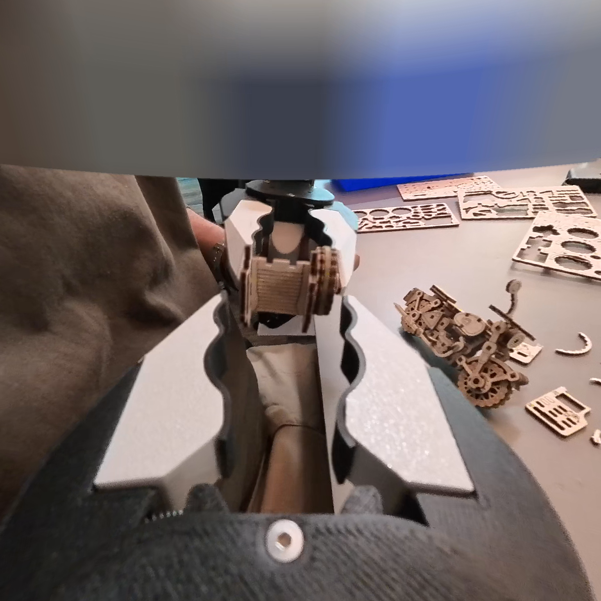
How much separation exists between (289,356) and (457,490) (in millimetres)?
353

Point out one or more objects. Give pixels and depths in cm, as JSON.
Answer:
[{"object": "partly built wooden motorcycle model", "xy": [467, 350], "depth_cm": 24.8}, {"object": "grey table", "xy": [599, 527], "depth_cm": 16.8}]

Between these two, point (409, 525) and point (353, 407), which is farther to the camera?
point (353, 407)

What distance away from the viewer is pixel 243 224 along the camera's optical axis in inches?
7.59

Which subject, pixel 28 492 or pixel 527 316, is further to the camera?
pixel 527 316

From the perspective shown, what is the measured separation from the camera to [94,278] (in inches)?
6.59

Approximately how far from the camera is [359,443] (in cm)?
6.8

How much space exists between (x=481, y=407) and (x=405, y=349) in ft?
0.561

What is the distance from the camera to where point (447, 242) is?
0.451 m

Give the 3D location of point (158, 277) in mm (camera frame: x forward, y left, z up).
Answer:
(224, 103, 16)

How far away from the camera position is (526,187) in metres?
0.541

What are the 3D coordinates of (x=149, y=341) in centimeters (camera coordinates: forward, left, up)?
(20.1, 10.0, -2.7)

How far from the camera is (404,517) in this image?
0.210 feet

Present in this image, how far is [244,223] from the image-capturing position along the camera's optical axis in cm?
19.3

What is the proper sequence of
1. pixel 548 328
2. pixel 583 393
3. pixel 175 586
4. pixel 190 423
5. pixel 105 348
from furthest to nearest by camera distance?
pixel 548 328 → pixel 583 393 → pixel 105 348 → pixel 190 423 → pixel 175 586

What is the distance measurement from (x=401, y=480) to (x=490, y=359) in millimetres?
206

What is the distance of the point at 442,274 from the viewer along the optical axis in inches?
15.25

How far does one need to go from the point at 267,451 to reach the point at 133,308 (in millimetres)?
183
